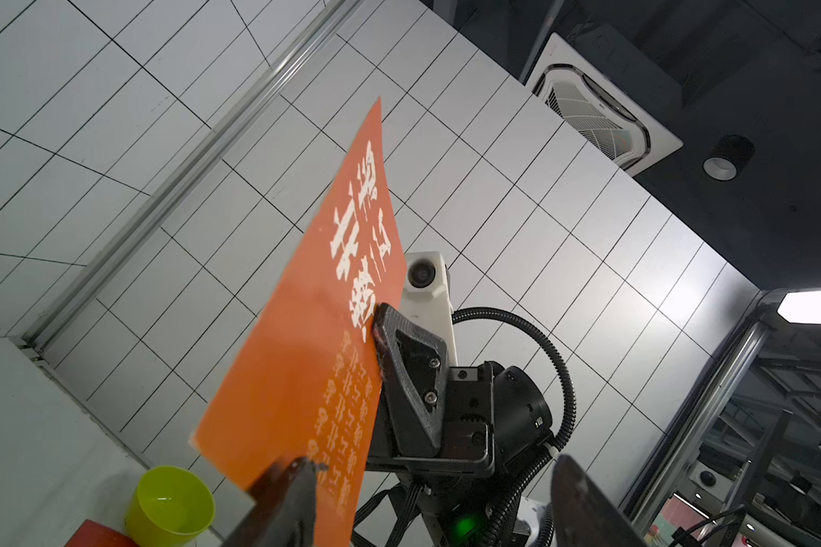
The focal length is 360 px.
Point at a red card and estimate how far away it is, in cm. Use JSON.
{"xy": [291, 405], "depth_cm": 9.8}
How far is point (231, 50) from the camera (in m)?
0.624
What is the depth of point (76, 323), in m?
0.668
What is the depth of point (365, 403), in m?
0.155
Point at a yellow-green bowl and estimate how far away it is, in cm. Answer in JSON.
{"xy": [183, 502], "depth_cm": 55.0}
